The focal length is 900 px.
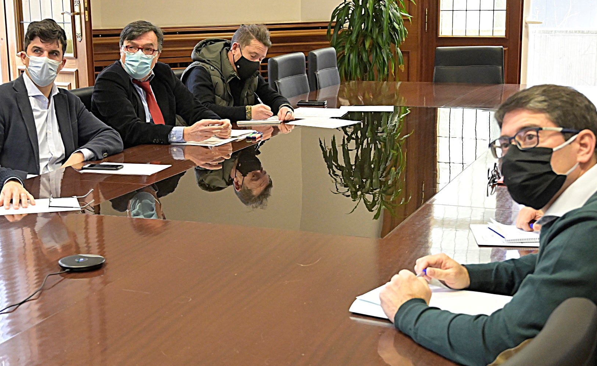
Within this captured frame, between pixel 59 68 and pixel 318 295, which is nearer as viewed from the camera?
pixel 318 295

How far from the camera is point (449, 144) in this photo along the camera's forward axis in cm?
395

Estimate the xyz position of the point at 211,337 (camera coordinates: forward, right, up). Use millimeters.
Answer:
(1726, -167, -298)

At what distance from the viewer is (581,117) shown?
63.7 inches

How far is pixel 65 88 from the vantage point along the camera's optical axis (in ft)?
13.2

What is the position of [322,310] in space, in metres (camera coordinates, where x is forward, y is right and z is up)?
(1.87, 0.05, -0.27)

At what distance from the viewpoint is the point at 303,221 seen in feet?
8.70

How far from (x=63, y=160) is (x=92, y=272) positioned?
5.78 ft

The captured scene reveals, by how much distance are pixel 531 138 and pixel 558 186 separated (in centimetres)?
10

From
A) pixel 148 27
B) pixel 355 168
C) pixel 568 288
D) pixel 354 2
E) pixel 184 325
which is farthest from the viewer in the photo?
pixel 354 2

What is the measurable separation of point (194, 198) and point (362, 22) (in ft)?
17.5

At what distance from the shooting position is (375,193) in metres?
3.03

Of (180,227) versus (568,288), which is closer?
(568,288)

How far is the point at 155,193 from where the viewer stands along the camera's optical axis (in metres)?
3.03

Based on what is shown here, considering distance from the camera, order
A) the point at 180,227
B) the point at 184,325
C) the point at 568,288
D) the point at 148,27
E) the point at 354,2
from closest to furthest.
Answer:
the point at 568,288
the point at 184,325
the point at 180,227
the point at 148,27
the point at 354,2

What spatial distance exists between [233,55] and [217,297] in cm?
327

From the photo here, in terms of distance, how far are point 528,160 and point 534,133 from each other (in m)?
0.05

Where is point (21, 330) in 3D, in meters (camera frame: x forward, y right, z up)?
(1.78, -0.55, -0.29)

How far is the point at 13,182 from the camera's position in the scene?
9.42 feet

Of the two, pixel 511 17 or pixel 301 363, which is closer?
pixel 301 363

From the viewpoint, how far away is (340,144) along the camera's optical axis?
4056 millimetres

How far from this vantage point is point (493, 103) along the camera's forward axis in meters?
5.40

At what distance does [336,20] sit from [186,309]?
663 centimetres
